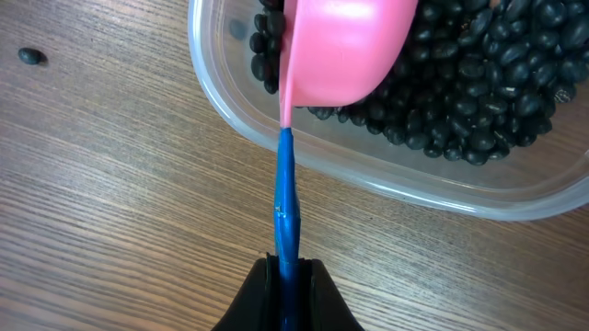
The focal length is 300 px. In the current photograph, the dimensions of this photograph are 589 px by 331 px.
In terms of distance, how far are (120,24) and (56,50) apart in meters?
0.045

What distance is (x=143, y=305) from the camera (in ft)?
0.794

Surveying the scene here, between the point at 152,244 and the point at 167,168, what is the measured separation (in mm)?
63

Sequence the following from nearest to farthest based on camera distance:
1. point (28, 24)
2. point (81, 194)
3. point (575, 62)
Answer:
1. point (575, 62)
2. point (28, 24)
3. point (81, 194)

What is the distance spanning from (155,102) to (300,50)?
12.1 centimetres

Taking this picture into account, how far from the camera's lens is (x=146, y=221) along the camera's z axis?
8.38 inches

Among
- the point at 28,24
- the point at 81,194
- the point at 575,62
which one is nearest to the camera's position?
the point at 575,62

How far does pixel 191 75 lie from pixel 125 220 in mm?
117

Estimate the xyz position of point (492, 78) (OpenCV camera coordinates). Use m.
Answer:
(0.087, -0.038, 0.128)

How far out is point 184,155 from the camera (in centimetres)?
19.4

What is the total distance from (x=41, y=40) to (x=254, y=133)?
0.536ft

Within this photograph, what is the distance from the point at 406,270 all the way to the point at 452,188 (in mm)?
120

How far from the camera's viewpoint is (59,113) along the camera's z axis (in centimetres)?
19.1

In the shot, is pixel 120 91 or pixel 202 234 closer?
pixel 120 91

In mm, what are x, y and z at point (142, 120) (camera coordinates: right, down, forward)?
(-94, -28, 188)

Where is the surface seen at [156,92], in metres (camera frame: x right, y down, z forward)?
(-0.082, -0.044, 0.181)

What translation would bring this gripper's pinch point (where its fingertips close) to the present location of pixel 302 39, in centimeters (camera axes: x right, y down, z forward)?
(0.4, -7.6, 0.3)

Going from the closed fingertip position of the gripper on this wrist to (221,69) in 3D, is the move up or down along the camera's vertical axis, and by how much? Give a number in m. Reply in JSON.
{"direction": "up", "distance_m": 0.069}

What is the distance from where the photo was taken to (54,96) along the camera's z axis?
0.187m

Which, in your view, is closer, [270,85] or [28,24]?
[270,85]

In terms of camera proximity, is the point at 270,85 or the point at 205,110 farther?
the point at 205,110

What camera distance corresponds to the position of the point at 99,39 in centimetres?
17.3

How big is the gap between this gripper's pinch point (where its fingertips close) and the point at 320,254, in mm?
121

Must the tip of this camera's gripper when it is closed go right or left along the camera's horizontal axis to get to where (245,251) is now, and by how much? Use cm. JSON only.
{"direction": "left", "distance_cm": 3.3}

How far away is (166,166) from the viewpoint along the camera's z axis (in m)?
0.197

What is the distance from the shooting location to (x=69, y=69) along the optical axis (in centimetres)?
18.0

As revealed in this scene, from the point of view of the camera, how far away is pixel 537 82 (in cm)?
12.2
